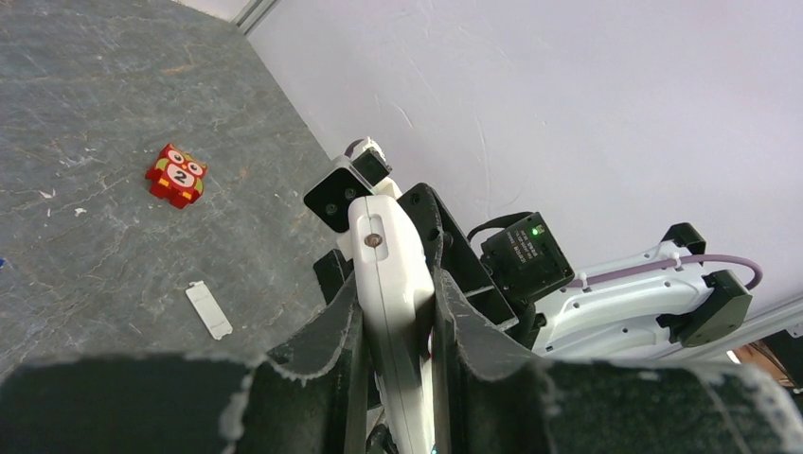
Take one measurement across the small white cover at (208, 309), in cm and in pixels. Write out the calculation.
True span: about 6.0 cm
Edge pixels: (191, 282), (224, 335)
Span in pixels = sqrt((224 - 191)^2 + (335 - 282)^2) = 62 px
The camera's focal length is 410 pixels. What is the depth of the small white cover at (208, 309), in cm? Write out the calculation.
Distance from the camera = focal length * true span / span in pixels = 410 * 6.0 / 62 = 39.7 cm
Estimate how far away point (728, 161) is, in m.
0.666
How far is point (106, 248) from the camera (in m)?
0.349
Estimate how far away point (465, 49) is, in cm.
74.3
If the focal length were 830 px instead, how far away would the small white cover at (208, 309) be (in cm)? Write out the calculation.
Distance from the camera = focal length * true span / span in pixels = 830 * 6.0 / 62 = 80.3 cm
